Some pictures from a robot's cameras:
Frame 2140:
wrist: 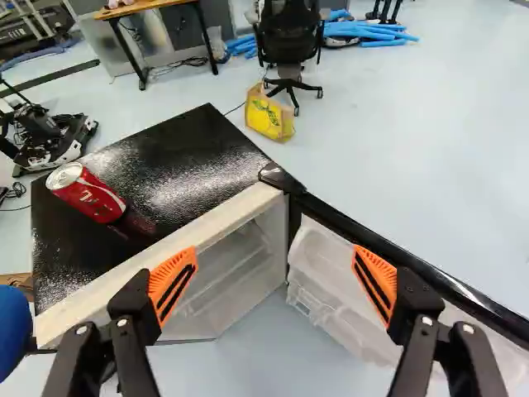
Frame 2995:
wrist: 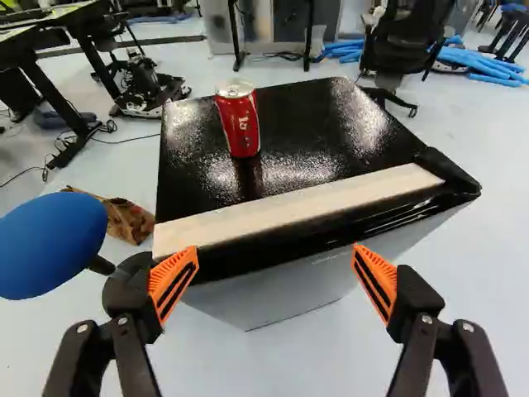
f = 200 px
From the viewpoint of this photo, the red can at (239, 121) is 0.286m away.
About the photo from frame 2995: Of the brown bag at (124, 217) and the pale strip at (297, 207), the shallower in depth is the pale strip.
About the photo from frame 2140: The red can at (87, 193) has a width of 0.059m.
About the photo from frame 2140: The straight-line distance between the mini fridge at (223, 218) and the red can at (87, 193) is 0.211m.
